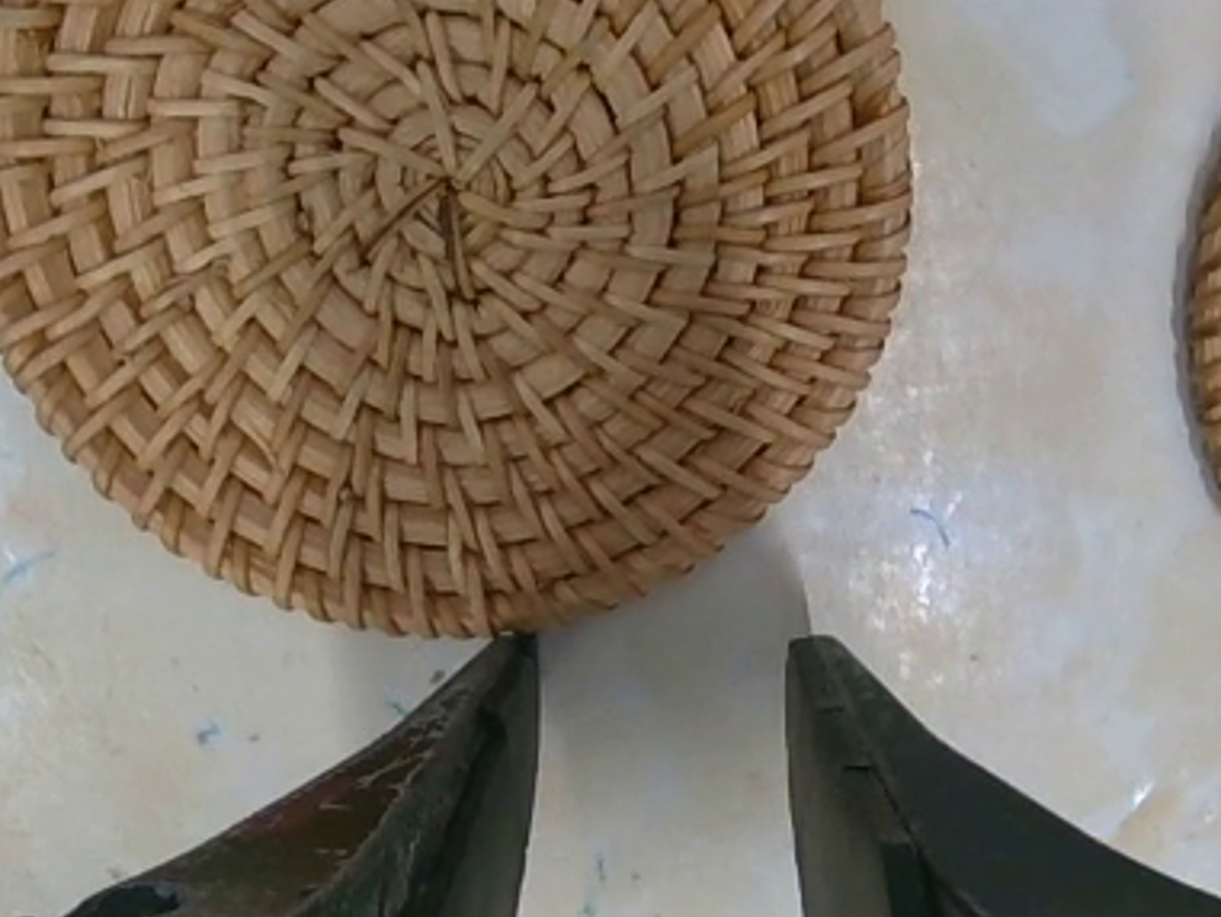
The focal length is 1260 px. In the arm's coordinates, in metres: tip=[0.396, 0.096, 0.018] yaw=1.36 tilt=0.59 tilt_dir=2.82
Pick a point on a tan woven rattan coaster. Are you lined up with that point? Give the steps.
Tan woven rattan coaster: at (418, 117)
Where the gripper would land: (659, 650)
Offset right in the picture ≈ -0.025 m
Offset up in the picture ≈ 0.061 m
Picture right, in the arm's axes = (cos(yaw), sin(yaw)) = (cos(1.36), sin(1.36)) = (0.209, 0.978)
Picture up, in the arm's axes = (-sin(yaw), cos(yaw)) = (-0.978, 0.209)
Move = offset right * picture right + offset up * picture up = -0.025 * (0.209, 0.978) + 0.061 * (-0.978, 0.209) = (-0.065, -0.012) m
Target = tip + move = (0.396, 0.096) + (-0.065, -0.012) = (0.331, 0.084) m
Distance to move = sqrt((-0.065)^2 + (-0.012)^2) = 0.066 m
Lined up (within 0.02 m)? 0.066 >= 0.02, so no
